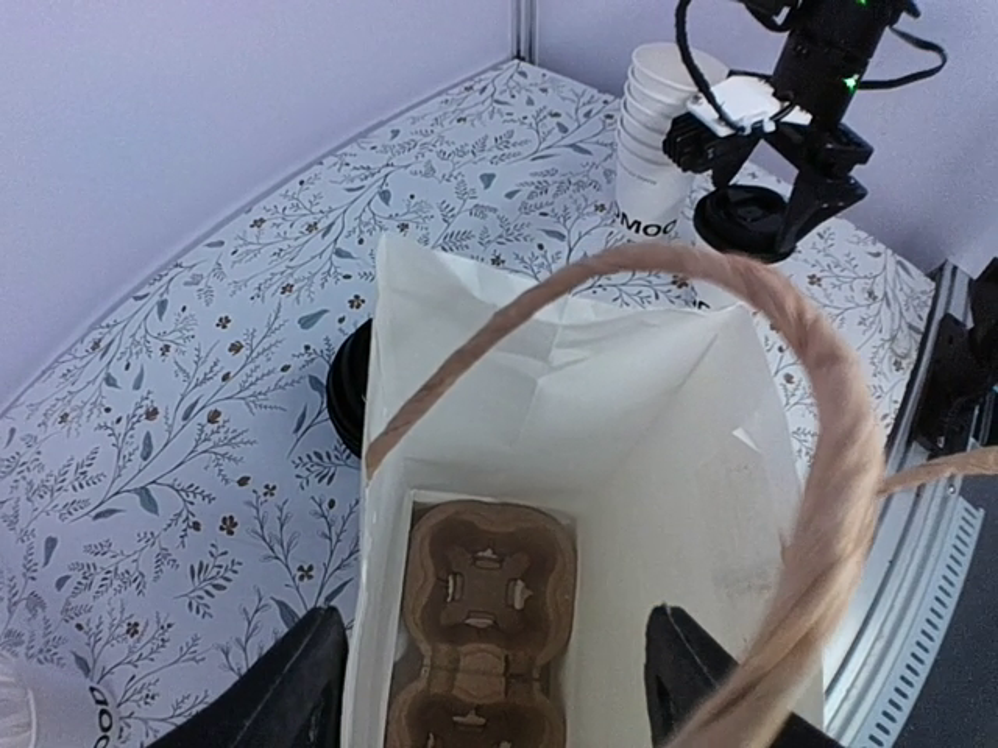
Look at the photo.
Query: distance from fingertips to the brown handle at pixel (743,716)?
Result: ~2.0 inches
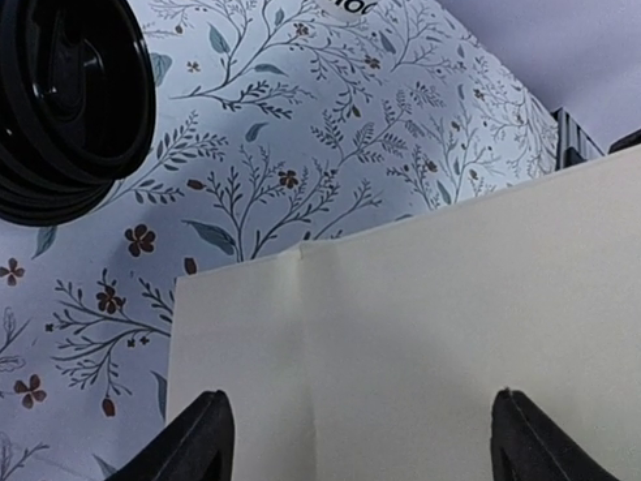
Query: distance from fingertips to the cream paper bag at pixel (594,323)?
Result: ~2.4 inches
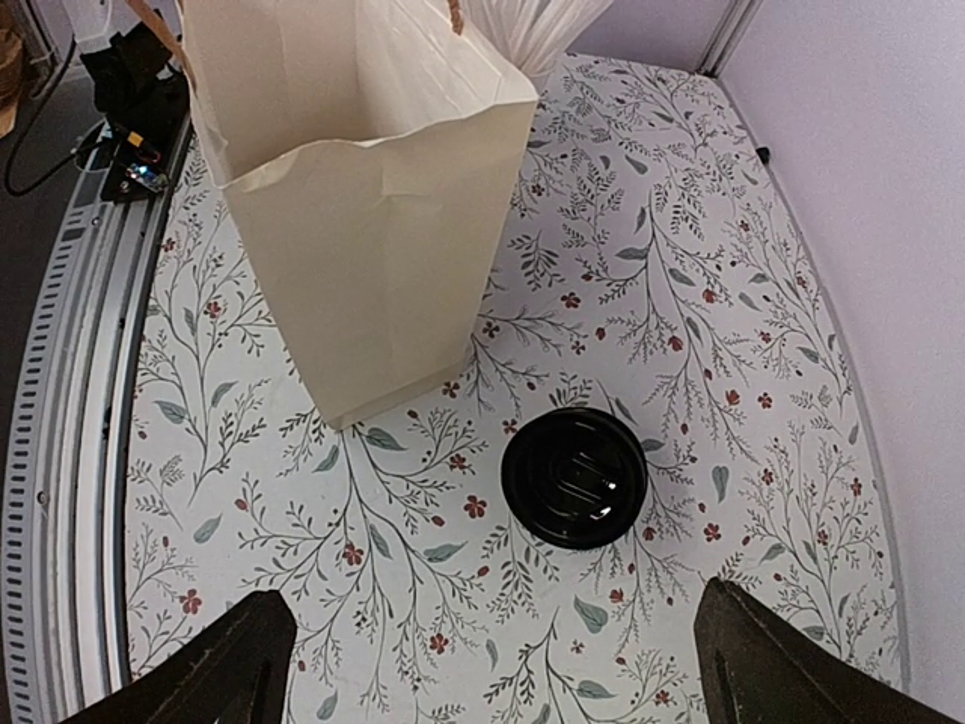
Query: distance from fingertips to the black lid at pixel (575,466)?
Result: ~8.9 inches
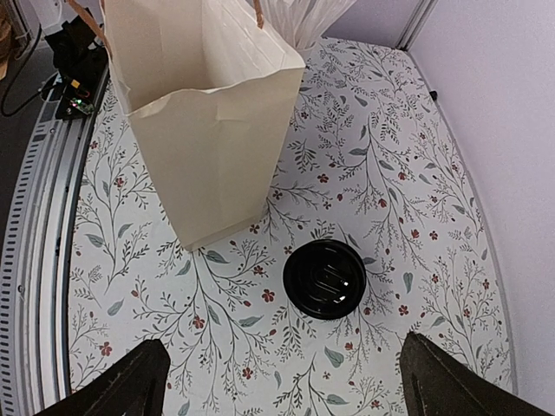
Query: distance from fingertips to the bag at pixel (186,107)?
Result: ~5.3 inches
